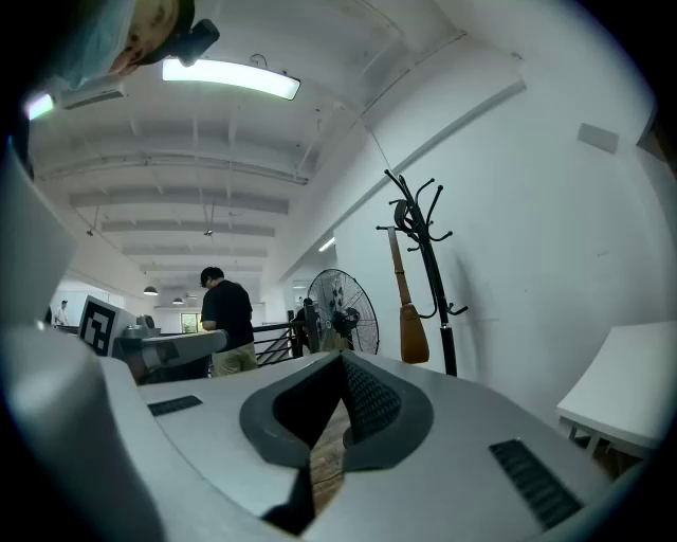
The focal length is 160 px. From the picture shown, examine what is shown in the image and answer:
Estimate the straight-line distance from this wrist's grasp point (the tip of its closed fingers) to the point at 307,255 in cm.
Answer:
278.5

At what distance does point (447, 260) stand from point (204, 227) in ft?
14.30

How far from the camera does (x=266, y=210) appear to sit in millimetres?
3191

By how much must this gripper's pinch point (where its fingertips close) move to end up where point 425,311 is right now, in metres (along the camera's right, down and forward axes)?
(0.598, 0.233, 0.917)

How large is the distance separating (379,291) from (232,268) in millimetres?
5080

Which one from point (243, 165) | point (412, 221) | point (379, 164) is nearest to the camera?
point (412, 221)

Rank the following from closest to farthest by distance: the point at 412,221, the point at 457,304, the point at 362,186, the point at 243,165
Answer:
the point at 412,221
the point at 457,304
the point at 362,186
the point at 243,165

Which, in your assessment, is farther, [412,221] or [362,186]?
[362,186]

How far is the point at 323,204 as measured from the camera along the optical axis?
217.3 cm

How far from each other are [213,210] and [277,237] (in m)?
1.78

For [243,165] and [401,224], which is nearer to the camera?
[401,224]

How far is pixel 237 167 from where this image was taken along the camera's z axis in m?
2.00

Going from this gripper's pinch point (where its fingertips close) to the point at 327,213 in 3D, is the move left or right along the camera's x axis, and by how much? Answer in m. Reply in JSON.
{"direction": "left", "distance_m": 0.175}

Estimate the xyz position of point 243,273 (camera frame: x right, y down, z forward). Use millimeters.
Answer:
(-3268, 94, 4901)

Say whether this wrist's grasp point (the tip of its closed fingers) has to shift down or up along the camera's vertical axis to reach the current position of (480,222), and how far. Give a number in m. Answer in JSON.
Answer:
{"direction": "up", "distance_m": 0.329}

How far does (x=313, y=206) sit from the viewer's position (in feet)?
7.99

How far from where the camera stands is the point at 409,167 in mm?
1100

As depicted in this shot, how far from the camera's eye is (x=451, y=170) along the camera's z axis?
0.84 m

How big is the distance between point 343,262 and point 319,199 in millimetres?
1089

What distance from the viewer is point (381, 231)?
4.526 ft

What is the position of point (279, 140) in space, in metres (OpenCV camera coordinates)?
(-0.893, -1.907, 1.870)

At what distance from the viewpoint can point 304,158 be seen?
6.600 ft

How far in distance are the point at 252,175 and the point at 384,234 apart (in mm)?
2591

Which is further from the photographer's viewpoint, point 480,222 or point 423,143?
point 423,143

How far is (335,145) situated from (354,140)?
443mm

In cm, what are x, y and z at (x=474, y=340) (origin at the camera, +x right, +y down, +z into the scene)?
(79.0, 41.2, 74.1)

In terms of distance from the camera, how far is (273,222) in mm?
3838
